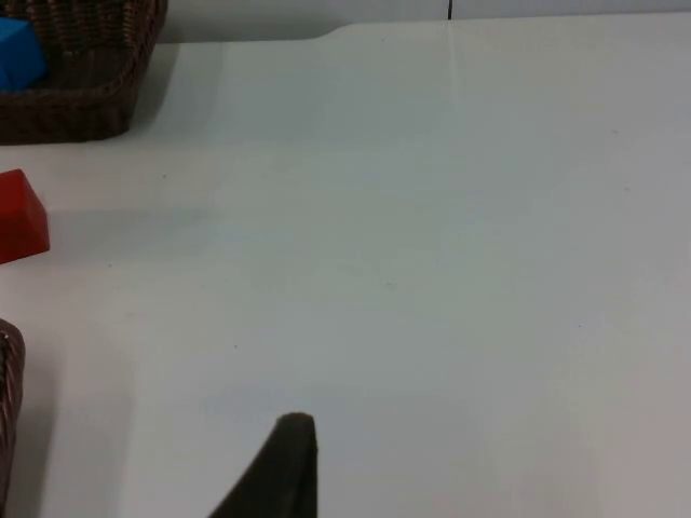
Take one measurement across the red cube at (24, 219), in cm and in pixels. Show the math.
True span ≈ 6.6 cm
Edge pixels: (24, 174), (24, 257)
Apparent span = 257 - 174 = 83 px
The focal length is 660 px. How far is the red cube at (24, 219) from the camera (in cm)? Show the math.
Distance = focal length × true span / apparent span = 660 × 6.6 / 83 = 52.5 cm
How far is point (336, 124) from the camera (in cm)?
62.2
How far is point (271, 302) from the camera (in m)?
0.490
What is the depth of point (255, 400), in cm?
43.8
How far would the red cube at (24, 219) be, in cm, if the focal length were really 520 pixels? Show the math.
Distance = focal length × true span / apparent span = 520 × 6.6 / 83 = 41.3 cm
